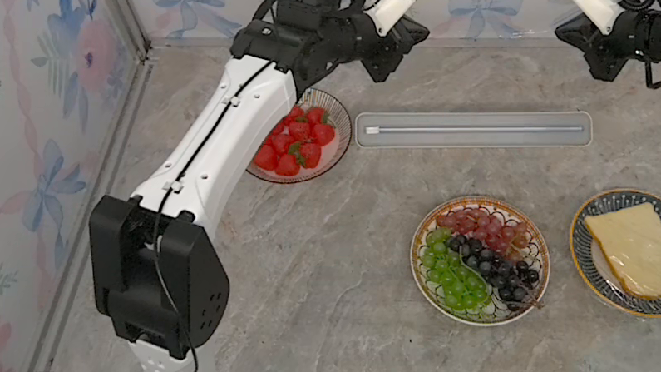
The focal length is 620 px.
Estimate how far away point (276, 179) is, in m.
1.019
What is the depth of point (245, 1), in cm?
119.2
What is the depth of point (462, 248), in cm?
91.2
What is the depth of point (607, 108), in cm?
114.3
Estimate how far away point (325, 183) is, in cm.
102.7
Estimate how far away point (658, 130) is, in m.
1.109
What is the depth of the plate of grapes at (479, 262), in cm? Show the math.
True size: about 19.7 cm
Edges: (479, 196), (479, 327)
Size in the image = 327 - 196 = 131 px
Depth = focal length * true size / size in the image = 620 * 19.7 / 131 = 93.2 cm
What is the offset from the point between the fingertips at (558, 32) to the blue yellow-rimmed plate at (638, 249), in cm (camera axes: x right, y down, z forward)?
14.1, 31.0, 9.2
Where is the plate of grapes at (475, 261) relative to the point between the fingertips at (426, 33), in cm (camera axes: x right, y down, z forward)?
7.4, 32.0, 7.4
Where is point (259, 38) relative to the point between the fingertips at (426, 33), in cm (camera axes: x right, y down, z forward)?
-17.3, 2.9, -20.9
